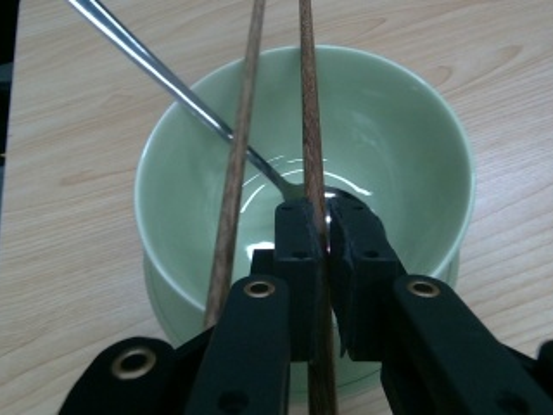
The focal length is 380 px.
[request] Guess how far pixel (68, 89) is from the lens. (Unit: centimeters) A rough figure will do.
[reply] 27 cm.
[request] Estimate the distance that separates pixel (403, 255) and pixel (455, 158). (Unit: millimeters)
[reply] I get 48 mm.
